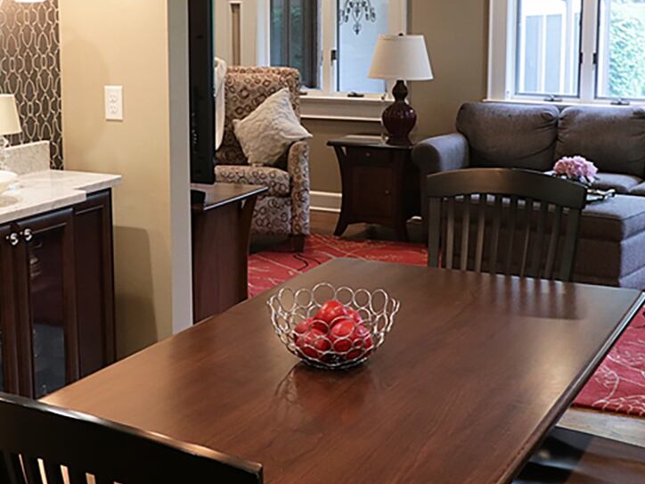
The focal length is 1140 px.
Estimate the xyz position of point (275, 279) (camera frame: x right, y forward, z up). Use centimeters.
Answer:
(-27, 649, -21)

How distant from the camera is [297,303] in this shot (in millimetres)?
2834

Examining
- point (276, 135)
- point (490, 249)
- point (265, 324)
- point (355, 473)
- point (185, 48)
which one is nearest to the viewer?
point (355, 473)

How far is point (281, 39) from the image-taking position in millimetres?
8285

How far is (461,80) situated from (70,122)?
414 cm

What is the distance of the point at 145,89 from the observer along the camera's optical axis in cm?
413

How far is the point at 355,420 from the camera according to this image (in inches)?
82.1

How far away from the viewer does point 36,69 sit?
165 inches

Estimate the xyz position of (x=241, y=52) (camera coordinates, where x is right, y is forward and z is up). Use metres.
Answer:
(-0.58, 8.19, 1.37)

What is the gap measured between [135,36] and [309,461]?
2572mm

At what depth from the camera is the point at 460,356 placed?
8.07 ft

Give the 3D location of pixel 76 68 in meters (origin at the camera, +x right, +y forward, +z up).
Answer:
(-0.93, 4.26, 0.66)

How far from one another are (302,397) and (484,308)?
801 millimetres

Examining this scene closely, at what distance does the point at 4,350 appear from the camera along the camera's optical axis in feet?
11.5

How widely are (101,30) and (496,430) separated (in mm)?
2663

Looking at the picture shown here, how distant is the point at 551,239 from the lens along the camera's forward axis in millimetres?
3406

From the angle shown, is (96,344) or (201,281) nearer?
(96,344)

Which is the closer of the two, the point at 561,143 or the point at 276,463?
the point at 276,463

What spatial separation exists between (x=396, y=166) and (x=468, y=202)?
3.92 m

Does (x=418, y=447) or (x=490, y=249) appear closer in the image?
(x=418, y=447)

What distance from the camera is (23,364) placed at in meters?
3.58

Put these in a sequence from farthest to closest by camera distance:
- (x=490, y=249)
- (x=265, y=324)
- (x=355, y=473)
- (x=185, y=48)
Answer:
(x=185, y=48)
(x=490, y=249)
(x=265, y=324)
(x=355, y=473)

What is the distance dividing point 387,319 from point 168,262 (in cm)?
169
